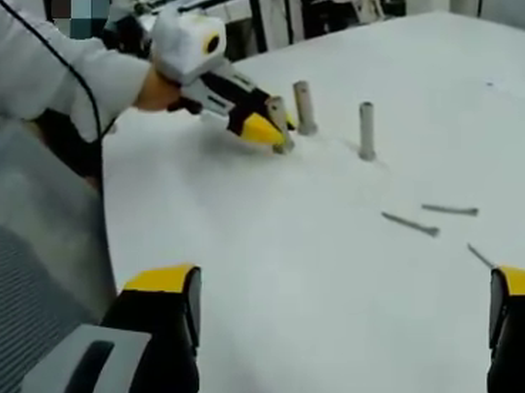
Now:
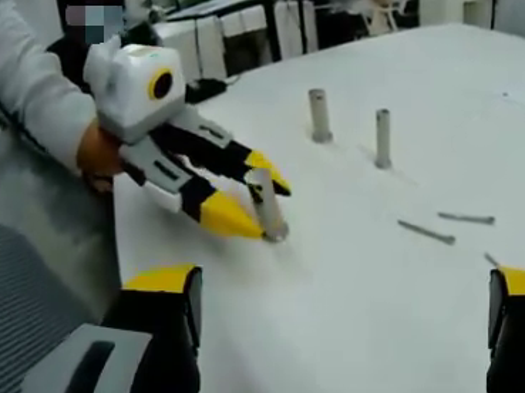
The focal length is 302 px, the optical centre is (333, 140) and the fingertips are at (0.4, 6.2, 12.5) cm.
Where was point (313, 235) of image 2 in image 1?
[300, 229]
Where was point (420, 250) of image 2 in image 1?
[404, 242]
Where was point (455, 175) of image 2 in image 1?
[440, 167]
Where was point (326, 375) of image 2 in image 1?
[316, 368]
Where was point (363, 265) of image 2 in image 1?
[349, 258]
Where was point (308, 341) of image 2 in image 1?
[297, 334]
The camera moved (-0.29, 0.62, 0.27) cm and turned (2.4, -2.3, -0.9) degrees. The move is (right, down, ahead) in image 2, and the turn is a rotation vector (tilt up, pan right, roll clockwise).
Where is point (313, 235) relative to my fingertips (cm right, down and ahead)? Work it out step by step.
Match in image 1: (300, 229)
Lens distortion: small
Without the rotation = (300, 229) rotated by (-2.4, 2.3, 0.9) degrees = (310, 242)
Shift in y = 242 - 235 = 7 px, too small to triangulate
Estimated depth: about 24.6 cm
Right of the camera: about -1.7 cm
Down from the camera: about 8.0 cm
From the fingertips = (right, down, depth) - fingertips = (-1.7, 8.0, 24.6) - (0.4, 6.2, 12.5) = (-2.1, 1.8, 12.1) cm
Between the fingers? no
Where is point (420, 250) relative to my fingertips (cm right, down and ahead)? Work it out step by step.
Match in image 1: (404, 242)
Lens distortion: too large to triangulate
Estimated depth: about 22.1 cm
Right of the camera: about 6.9 cm
Down from the camera: about 8.7 cm
From the fingertips = (right, down, depth) - fingertips = (6.9, 8.7, 22.1) - (0.4, 6.2, 12.5) = (6.5, 2.5, 9.6) cm
Between the fingers? no
